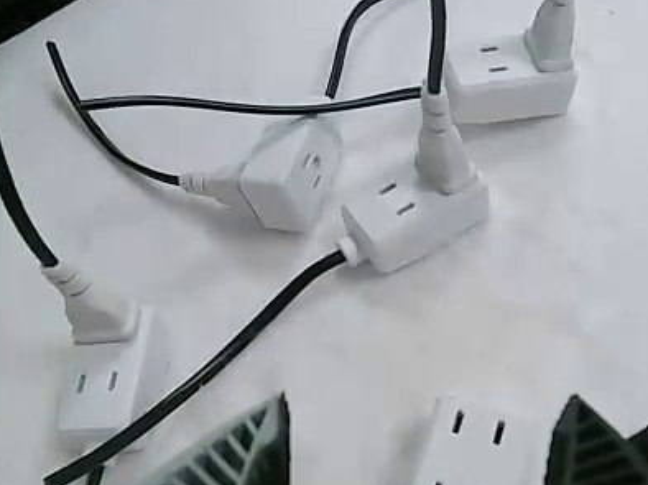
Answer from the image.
Distance of the socket at (462,482) relative to pixel (497,273)?
(1) 49 millimeters
(2) 69 millimeters
(2) 69 millimeters
What's the 3D distance pixel (91,260) to pixel (321,324)?
(1) 88 millimeters
(2) 165 millimeters
(1) 88 millimeters
Estimate the distance from the camera to the socket at (462,482).
(1) 132 millimeters
(2) 190 millimeters
(2) 190 millimeters
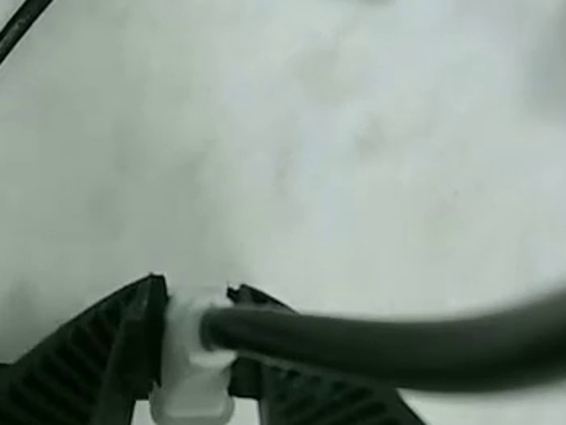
Distance of the white two-prong plug at (190,372) relative to pixel (461,88)?
(1) 66 millimeters
(2) 122 millimeters
(2) 122 millimeters
What's the 3D distance pixel (21,222) to pixel (152,349)?
(1) 78 millimeters
(2) 135 millimeters
(1) 78 millimeters
Estimate the distance from the camera to the white two-prong plug at (190,372).
(1) 118 millimeters
(2) 189 millimeters
(3) 73 millimeters
(4) 45 millimeters
(1) 118 millimeters
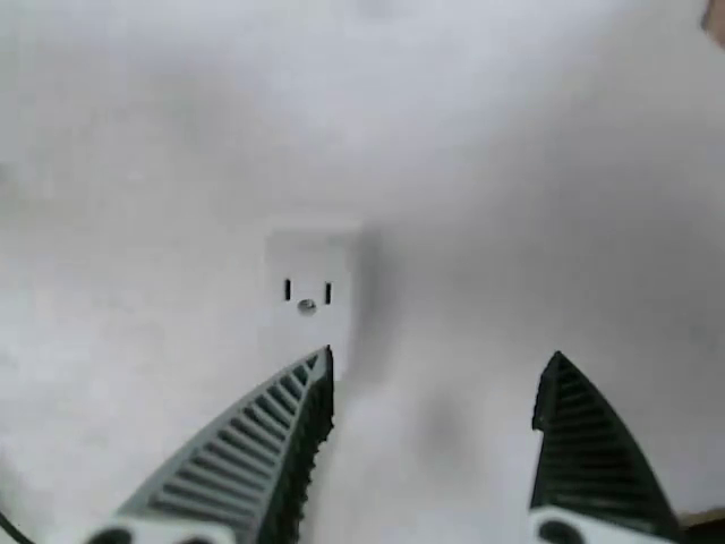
Distance of pixel (340,518) relative to the outlet socket at (308,285)?
(1) 91 millimeters
(2) 53 millimeters
(1) 91 millimeters
What's the 3D distance pixel (441,204) to pixel (637,326)?
(1) 99 millimeters
(2) 69 millimeters
(2) 69 millimeters
Estimate the distance from the camera to the outlet socket at (308,285).
(1) 80 millimeters
(2) 162 millimeters
(3) 40 millimeters
(2) 162 millimeters
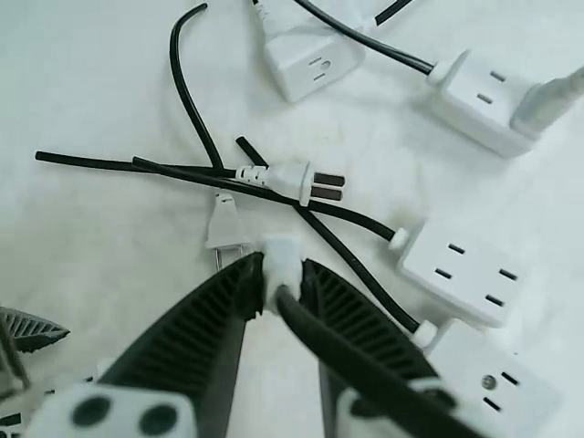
Distance of pixel (122,145) relative to pixel (91,307)?
(1) 94 millimeters
(2) 174 millimeters
(1) 94 millimeters
What's the 3D distance pixel (75,57) to pixel (293,146)?
(1) 164 millimeters
(2) 1584 millimeters
(3) 743 millimeters
(4) 349 millimeters
(1) 164 millimeters
Estimate the distance from the camera to pixel (408,184).
(1) 81 millimeters
(2) 128 millimeters
(3) 202 millimeters
(3) 202 millimeters
